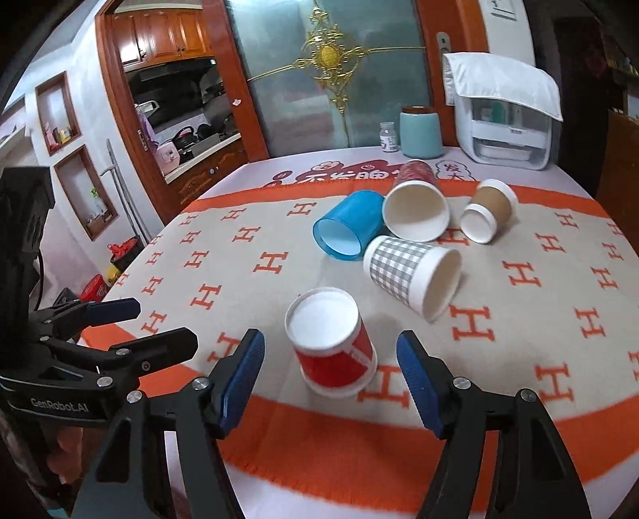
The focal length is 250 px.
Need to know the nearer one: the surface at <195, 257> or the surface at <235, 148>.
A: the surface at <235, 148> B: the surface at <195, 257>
B
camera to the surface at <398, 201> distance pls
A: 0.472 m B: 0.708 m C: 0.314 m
C
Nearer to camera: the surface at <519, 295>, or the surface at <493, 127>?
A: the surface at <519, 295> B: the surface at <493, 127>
A
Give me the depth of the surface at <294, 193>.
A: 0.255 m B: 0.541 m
B
